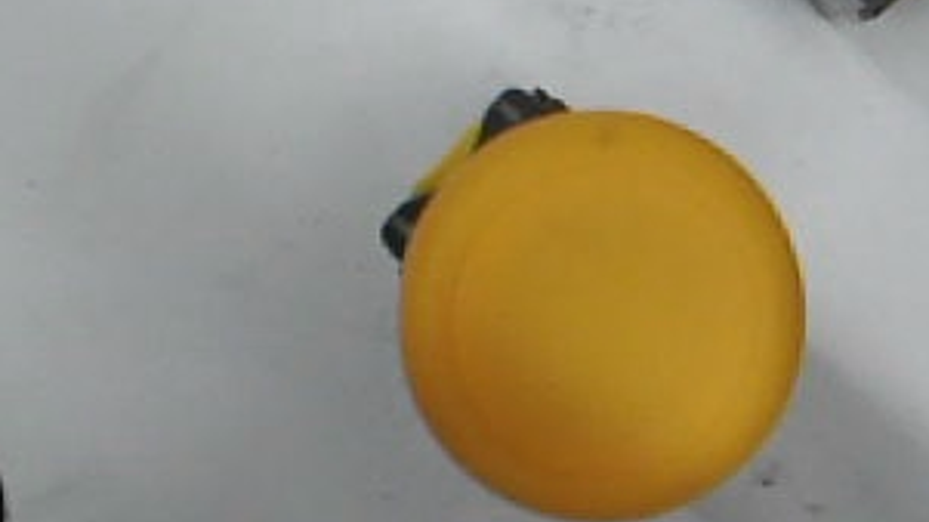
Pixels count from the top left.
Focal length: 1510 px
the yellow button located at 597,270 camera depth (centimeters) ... 14
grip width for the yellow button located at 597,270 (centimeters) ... 4
